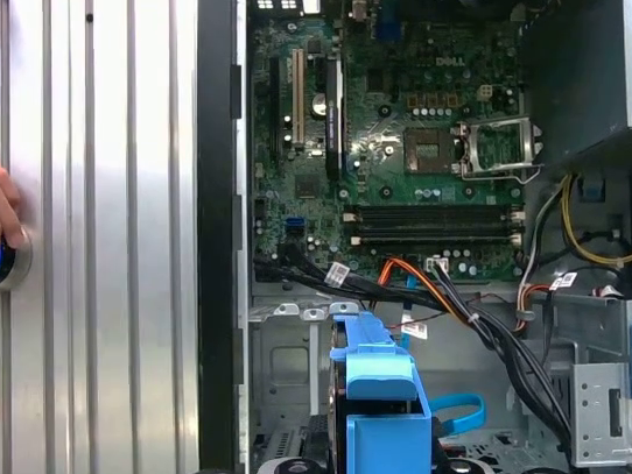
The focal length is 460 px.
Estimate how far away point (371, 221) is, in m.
0.407
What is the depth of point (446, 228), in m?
0.408
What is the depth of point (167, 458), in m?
0.426
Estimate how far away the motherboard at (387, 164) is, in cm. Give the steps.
Physical size ≈ 21.3 cm
Edges: (383, 259), (395, 22)
Size in the image = √((395 − 383)² + (259 − 22)²) = 237 px
Distance = focal length × physical size ÷ size in the image = 460 × 21.3 ÷ 237 = 41.3 cm
